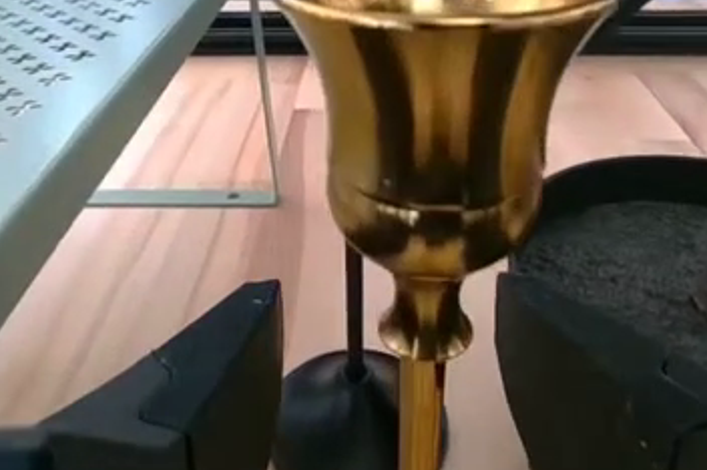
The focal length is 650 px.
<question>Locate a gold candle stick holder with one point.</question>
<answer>column 448, row 127</answer>
